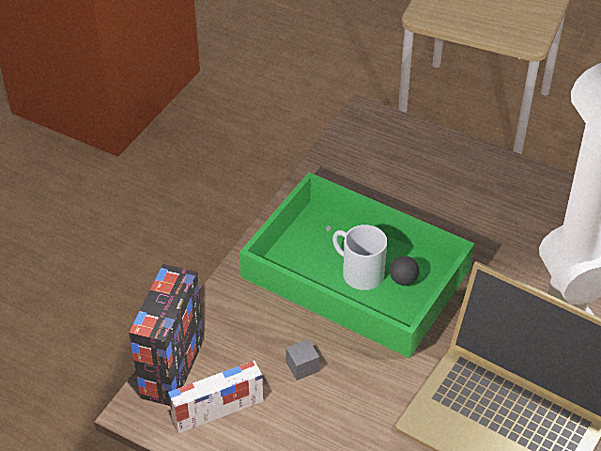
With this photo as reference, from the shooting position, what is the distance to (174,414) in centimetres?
205.1

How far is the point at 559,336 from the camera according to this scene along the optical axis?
6.727 ft

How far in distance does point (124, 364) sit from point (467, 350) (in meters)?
1.261

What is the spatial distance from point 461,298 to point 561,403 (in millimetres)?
298

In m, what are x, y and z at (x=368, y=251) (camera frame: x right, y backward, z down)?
(0.136, -2.326, 0.052)

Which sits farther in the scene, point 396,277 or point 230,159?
point 230,159

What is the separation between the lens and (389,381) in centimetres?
215.0

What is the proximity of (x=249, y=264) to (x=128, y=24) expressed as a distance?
4.654ft

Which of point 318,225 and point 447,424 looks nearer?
point 447,424

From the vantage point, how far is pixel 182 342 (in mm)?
2073

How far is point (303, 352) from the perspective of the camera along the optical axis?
2.136 metres

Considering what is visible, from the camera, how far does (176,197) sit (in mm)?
3571

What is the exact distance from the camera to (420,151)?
8.410ft

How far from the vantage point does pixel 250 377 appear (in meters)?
2.054

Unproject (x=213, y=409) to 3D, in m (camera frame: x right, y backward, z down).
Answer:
(-0.154, -2.067, 0.326)

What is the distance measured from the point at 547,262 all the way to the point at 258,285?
1.870 feet
